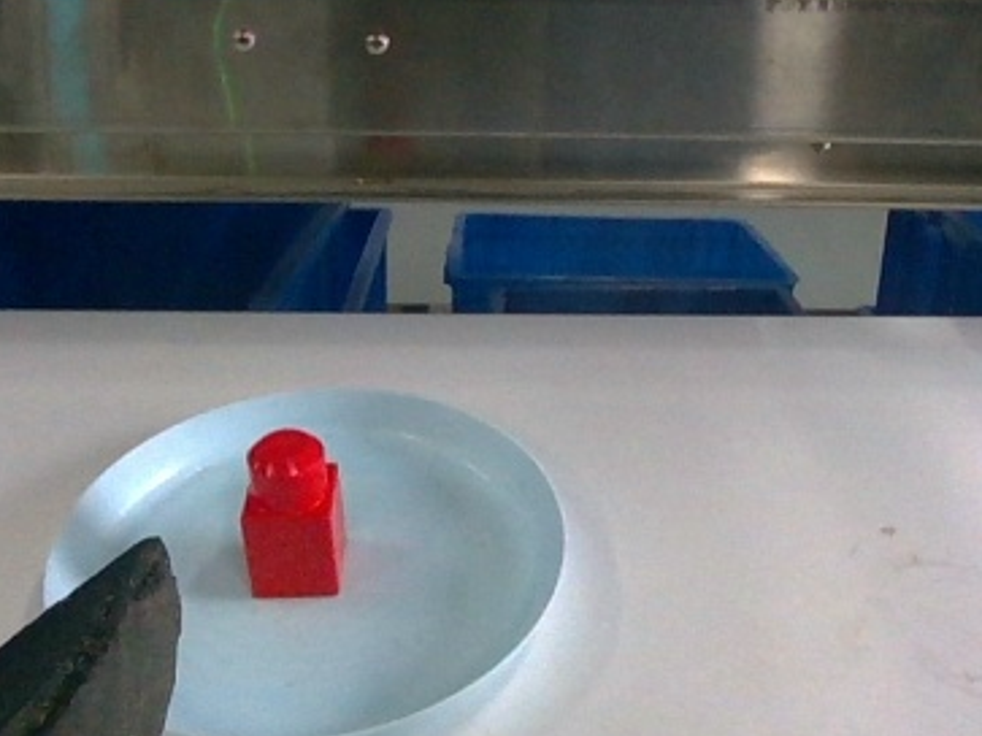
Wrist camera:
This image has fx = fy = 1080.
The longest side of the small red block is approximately 0.061 meters.
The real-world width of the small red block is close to 0.035 meters.
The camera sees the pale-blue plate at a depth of 0.384 meters.
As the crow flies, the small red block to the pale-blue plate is 0.068 meters.
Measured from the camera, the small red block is 0.363 meters away.
